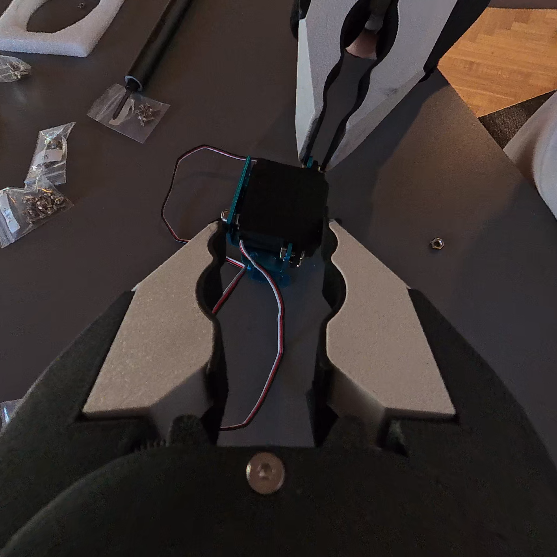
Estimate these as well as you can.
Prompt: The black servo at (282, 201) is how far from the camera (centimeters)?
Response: Around 15.0 centimeters.

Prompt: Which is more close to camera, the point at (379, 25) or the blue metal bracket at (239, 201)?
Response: The blue metal bracket at (239, 201).

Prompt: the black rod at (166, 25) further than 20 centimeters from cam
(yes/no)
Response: Yes.

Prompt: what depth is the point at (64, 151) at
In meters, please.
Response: Around 0.246 meters.

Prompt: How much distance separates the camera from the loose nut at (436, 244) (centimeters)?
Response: Around 19.5 centimeters.

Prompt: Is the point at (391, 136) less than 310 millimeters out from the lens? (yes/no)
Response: Yes.

